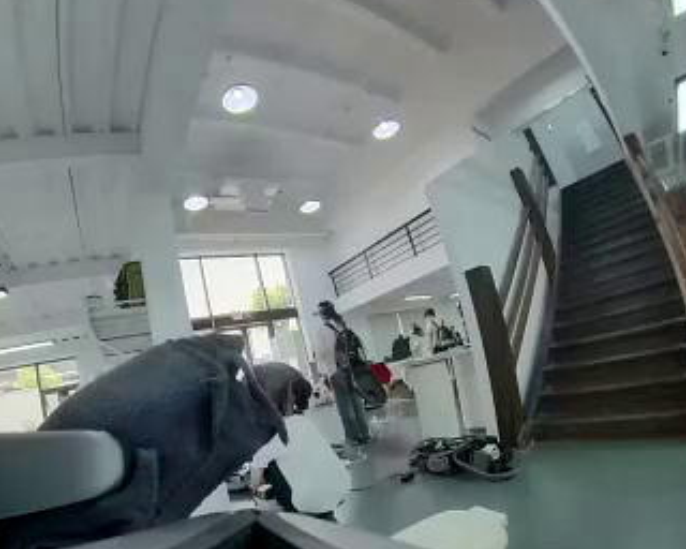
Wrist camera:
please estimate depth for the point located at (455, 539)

0.60 m

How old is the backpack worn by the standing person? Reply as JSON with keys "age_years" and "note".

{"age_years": null, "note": "The backpack's age can't be told from a photo."}

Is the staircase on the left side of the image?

No, the staircase is on the right side.

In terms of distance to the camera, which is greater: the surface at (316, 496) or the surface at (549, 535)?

the surface at (316, 496)

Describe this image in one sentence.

A tilted view of a bright, high-ceilinged white room with a dark staircase on the right, a few people and a pile of cables on the floor, and dark fabric close to the camera.

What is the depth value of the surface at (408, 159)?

7.75 m

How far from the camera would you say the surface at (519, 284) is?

2.92 m

